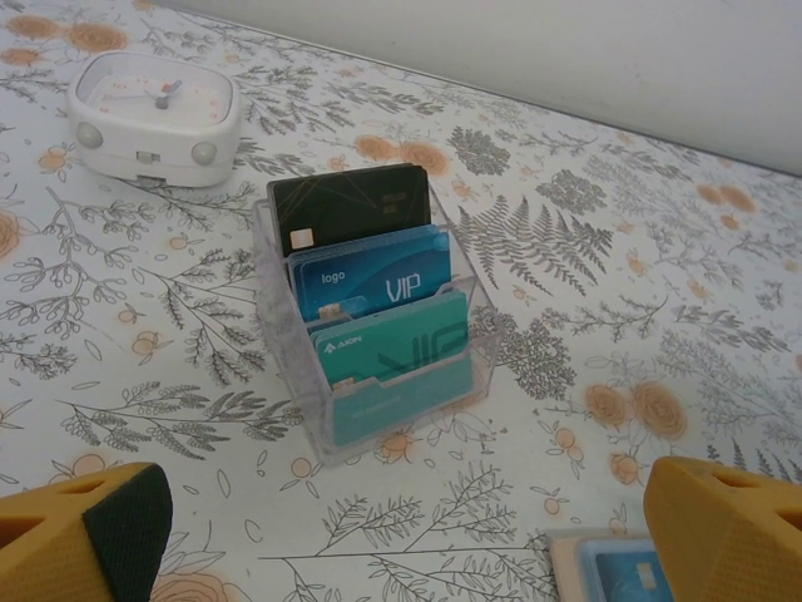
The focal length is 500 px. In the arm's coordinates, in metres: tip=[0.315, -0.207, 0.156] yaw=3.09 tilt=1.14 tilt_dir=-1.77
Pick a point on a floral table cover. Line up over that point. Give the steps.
Floral table cover: pixel (639, 260)
Spot straight below the gripper: (298, 598)
Offset right in the picture ≈ 0.249 m
Offset up in the picture ≈ 0.250 m
Picture right, in the arm's axes = (cos(yaw), sin(yaw)) = (cos(3.09), sin(3.09)) = (-0.999, 0.052)
Picture up, in the arm's axes = (-sin(yaw), cos(yaw)) = (-0.052, -0.999)
Move = offset right * picture right + offset up * picture up = 0.249 * (-0.999, 0.052) + 0.250 * (-0.052, -0.999) = (-0.262, -0.237) m
Target = tip + move = (0.315, -0.207) + (-0.262, -0.237) = (0.053, -0.444) m
Distance to move = sqrt((-0.262)^2 + (-0.237)^2) = 0.353 m
Already lined up (within 0.02 m)? 0.353 >= 0.02, so no
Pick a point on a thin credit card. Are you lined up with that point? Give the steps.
Thin credit card: pixel (380, 272)
Spot straight below the gripper: (298, 598)
Offset right in the picture ≈ 0.017 m
Offset up in the picture ≈ 0.135 m
Picture right, in the arm's axes = (cos(yaw), sin(yaw)) = (cos(3.09), sin(3.09)) = (-0.999, 0.052)
Picture up, in the arm's axes = (-sin(yaw), cos(yaw)) = (-0.052, -0.999)
Move = offset right * picture right + offset up * picture up = 0.017 * (-0.999, 0.052) + 0.135 * (-0.052, -0.999) = (-0.024, -0.134) m
Target = tip + move = (0.315, -0.207) + (-0.024, -0.134) = (0.291, -0.341) m
Distance to move = sqrt((-0.024)^2 + (-0.134)^2) = 0.136 m
Lined up (within 0.02 m)? 0.136 >= 0.02, so no
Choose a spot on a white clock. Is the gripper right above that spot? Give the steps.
White clock: pixel (148, 116)
Spot straight below the gripper: (298, 598)
Offset right in the picture ≈ -0.124 m
Offset up in the picture ≈ 0.235 m
Picture right, in the arm's axes = (cos(yaw), sin(yaw)) = (cos(3.09), sin(3.09)) = (-0.999, 0.052)
Picture up, in the arm's axes = (-sin(yaw), cos(yaw)) = (-0.052, -0.999)
Move = offset right * picture right + offset up * picture up = -0.124 * (-0.999, 0.052) + 0.235 * (-0.052, -0.999) = (0.112, -0.241) m
Target = tip + move = (0.315, -0.207) + (0.112, -0.241) = (0.427, -0.448) m
Distance to move = sqrt(0.112^2 + (-0.241)^2) = 0.266 m
Lined up (within 0.02 m)? 0.266 >= 0.02, so no
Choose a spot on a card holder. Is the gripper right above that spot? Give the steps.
Card holder: pixel (346, 414)
Spot straight below the gripper: (298, 598)
Offset right in the picture ≈ 0.008 m
Offset up in the picture ≈ 0.069 m
Picture right, in the arm's axes = (cos(yaw), sin(yaw)) = (cos(3.09), sin(3.09)) = (-0.999, 0.052)
Picture up, in the arm's axes = (-sin(yaw), cos(yaw)) = (-0.052, -0.999)
Move = offset right * picture right + offset up * picture up = 0.008 * (-0.999, 0.052) + 0.069 * (-0.052, -0.999) = (-0.012, -0.069) m
Target = tip + move = (0.315, -0.207) + (-0.012, -0.069) = (0.303, -0.276) m
Distance to move = sqrt((-0.012)^2 + (-0.069)^2) = 0.070 m
Lined up (within 0.02 m)? 0.070 >= 0.02, so no
